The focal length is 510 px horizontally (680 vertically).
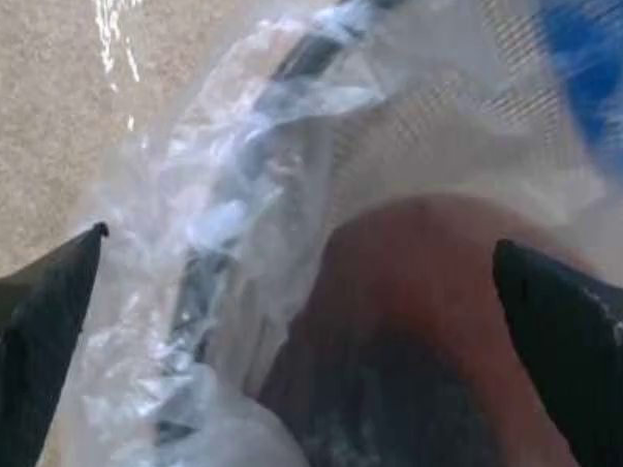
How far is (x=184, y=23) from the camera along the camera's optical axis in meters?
0.421

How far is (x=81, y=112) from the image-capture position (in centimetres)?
38.2

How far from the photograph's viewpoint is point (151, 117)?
0.396 meters

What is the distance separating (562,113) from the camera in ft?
0.746

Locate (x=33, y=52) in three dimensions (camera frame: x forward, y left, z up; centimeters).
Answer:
(38.7, 22.3, 11.0)

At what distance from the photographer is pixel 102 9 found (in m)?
0.410

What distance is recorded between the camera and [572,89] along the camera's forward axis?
0.220 meters

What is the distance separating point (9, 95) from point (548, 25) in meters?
0.365

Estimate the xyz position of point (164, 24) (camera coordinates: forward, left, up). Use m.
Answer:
(0.418, 0.124, 0.132)

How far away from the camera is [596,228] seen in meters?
0.243

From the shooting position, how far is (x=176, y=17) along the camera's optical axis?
0.422m

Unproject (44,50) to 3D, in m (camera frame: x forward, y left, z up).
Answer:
(0.389, 0.215, 0.111)

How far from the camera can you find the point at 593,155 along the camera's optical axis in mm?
234
